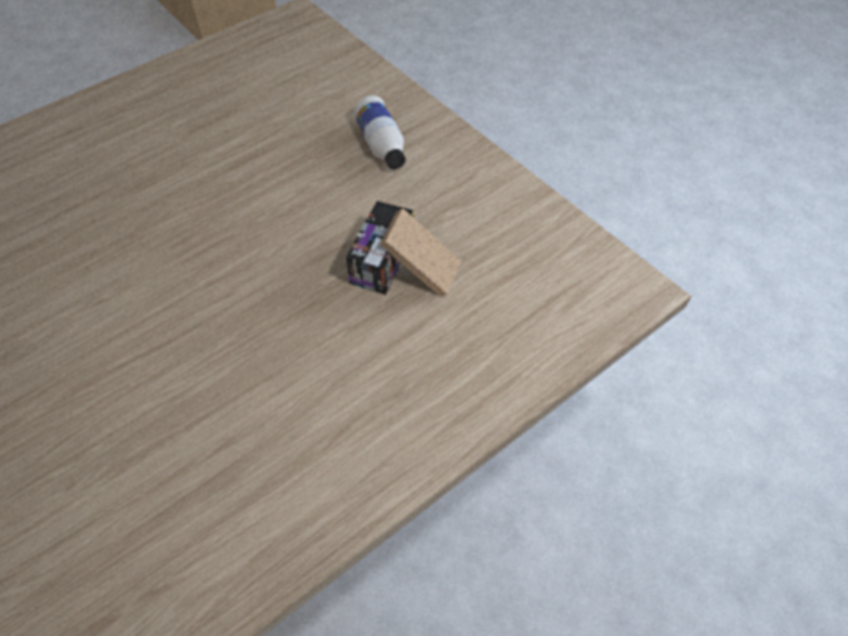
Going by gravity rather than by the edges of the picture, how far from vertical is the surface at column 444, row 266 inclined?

About 49°

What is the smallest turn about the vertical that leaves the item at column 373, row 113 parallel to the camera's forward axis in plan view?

About 22°

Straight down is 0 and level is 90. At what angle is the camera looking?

About 34°

